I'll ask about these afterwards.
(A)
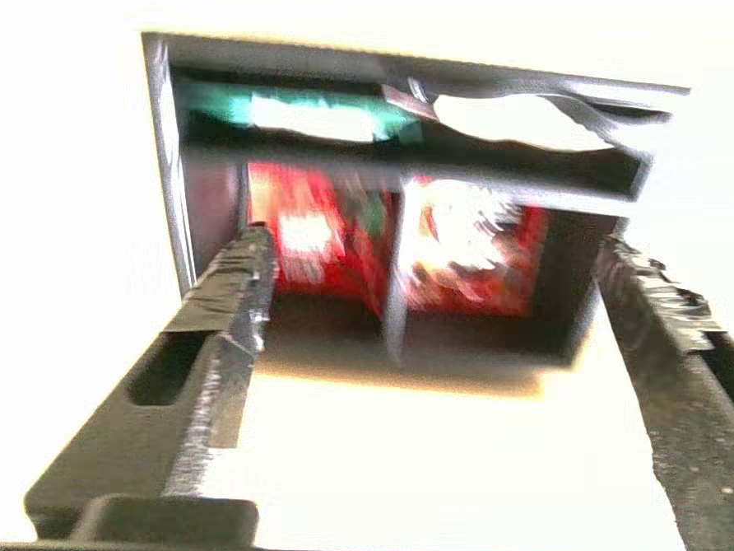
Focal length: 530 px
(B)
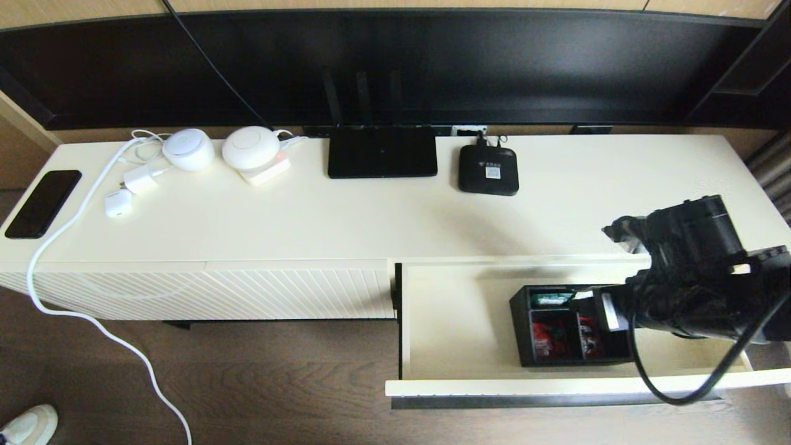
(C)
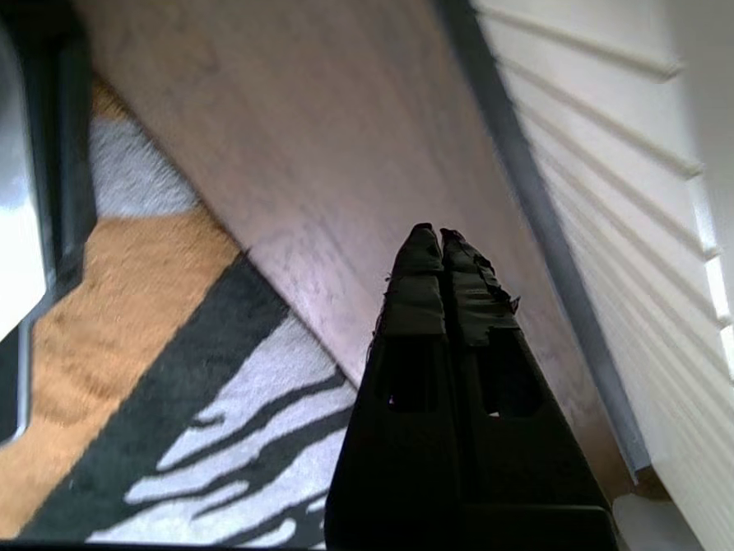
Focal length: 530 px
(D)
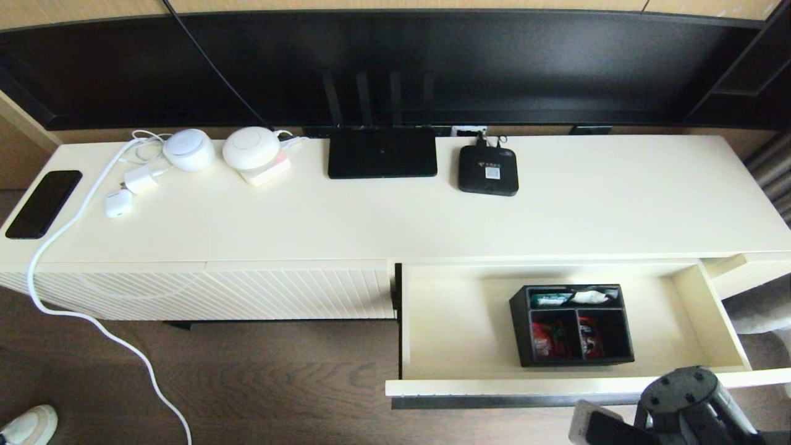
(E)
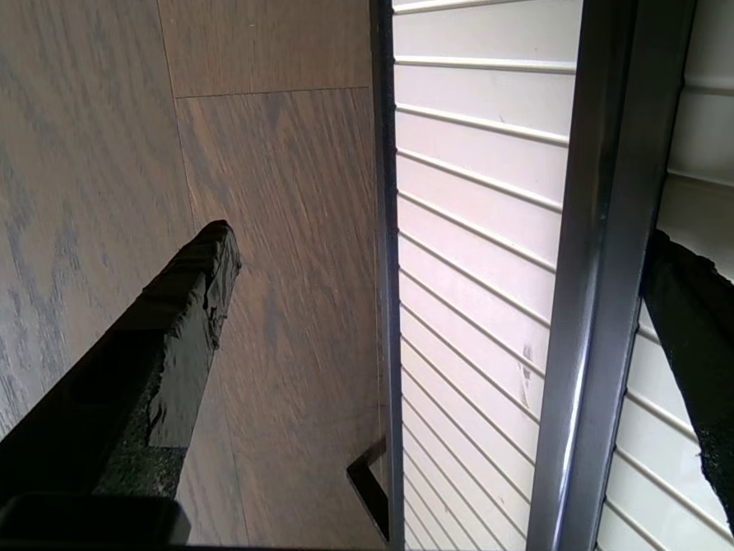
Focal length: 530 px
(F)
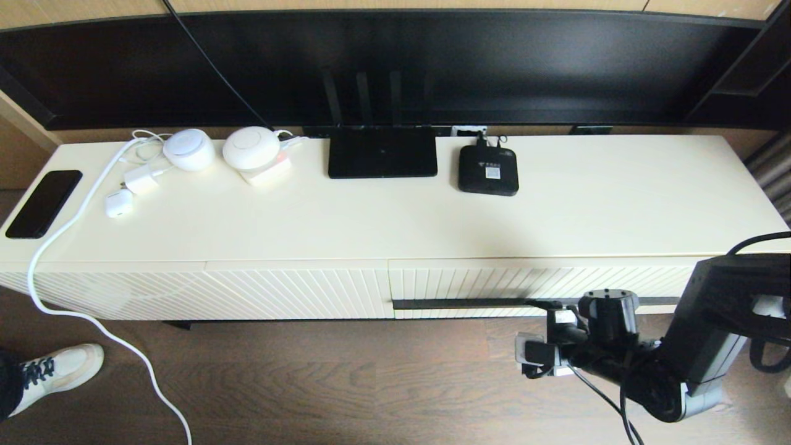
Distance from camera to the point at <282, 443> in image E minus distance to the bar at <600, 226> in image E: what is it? About 0.314 m further away.
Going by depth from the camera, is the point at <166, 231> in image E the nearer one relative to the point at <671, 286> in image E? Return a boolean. false
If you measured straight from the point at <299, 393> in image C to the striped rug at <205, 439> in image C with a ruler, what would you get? Around 0.137 m, point to point.
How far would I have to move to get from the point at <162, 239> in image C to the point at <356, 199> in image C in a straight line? approx 0.200 m
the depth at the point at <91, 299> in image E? About 0.347 m.
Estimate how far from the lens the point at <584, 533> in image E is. Estimated at 0.169 m.
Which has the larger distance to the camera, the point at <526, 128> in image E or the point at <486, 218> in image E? The point at <486, 218> in image E is deeper.
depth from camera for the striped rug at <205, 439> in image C It's roughly 0.673 m from the lens.
